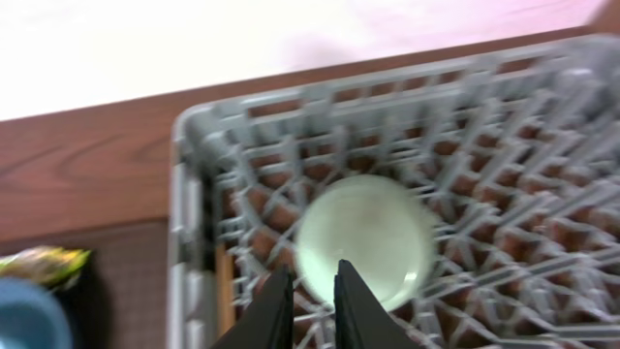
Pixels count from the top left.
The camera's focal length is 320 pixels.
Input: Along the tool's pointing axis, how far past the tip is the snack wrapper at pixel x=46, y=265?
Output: 0.20m
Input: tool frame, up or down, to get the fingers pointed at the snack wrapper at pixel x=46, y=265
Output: down
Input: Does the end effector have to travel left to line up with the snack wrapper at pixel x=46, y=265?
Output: yes
